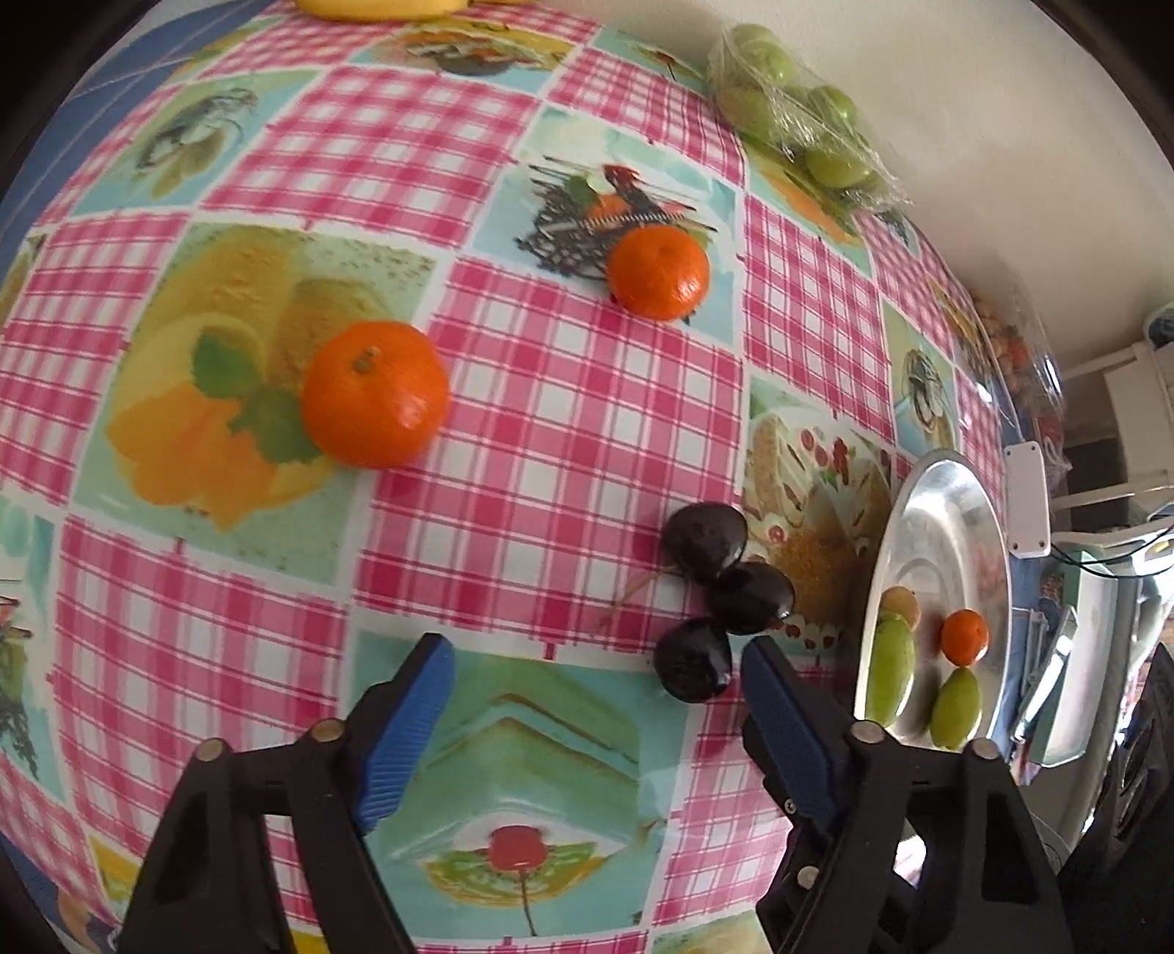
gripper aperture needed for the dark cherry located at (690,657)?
Probably around 24 millimeters.
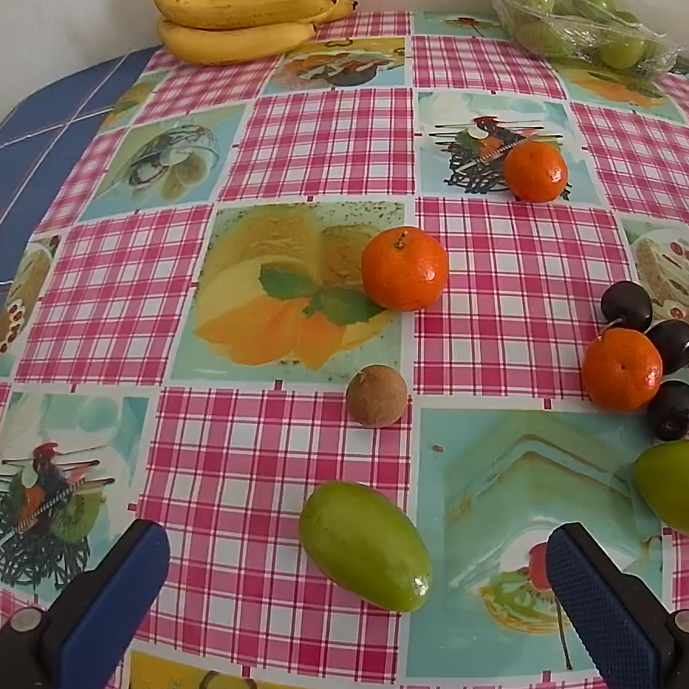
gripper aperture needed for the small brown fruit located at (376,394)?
Probably around 25 millimeters.
